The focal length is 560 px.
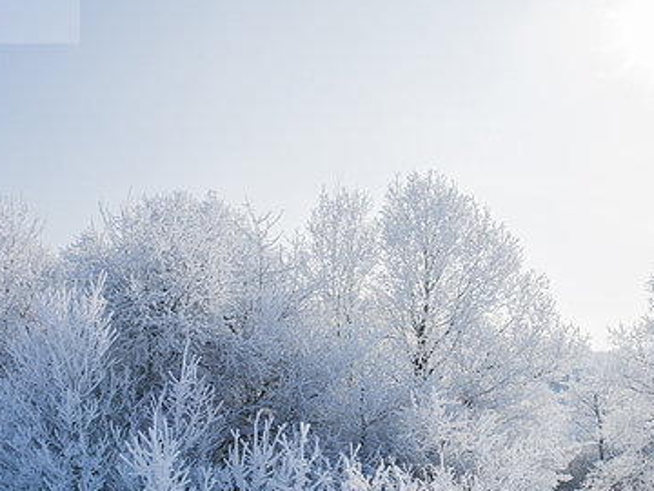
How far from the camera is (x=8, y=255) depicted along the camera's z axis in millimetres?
12230

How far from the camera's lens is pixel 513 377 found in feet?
42.6

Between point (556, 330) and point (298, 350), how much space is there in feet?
21.7

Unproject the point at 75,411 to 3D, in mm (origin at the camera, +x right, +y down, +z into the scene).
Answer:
(-3737, 2492, 8375)

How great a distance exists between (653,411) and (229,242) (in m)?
15.2

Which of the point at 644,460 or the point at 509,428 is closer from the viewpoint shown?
the point at 509,428

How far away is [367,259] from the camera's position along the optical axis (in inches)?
567

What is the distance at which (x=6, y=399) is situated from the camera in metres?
8.37

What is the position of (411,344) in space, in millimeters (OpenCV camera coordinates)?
(2070, 2435, 13442)

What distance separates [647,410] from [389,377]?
11.5 m

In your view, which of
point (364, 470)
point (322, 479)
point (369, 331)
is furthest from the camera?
point (369, 331)

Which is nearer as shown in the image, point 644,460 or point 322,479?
point 322,479

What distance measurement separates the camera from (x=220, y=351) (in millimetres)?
11156

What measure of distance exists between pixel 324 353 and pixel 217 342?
2169 millimetres

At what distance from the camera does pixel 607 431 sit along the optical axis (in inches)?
746

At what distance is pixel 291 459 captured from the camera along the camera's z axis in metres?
7.37

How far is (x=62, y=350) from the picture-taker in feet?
27.9

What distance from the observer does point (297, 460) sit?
738 cm

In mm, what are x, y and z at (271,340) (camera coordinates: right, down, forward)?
(-1084, 1904, 11014)

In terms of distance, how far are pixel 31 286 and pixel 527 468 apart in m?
10.5

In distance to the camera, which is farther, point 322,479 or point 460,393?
point 460,393

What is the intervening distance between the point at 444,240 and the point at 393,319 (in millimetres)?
2343

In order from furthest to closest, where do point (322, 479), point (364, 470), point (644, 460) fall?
point (644, 460) > point (364, 470) > point (322, 479)
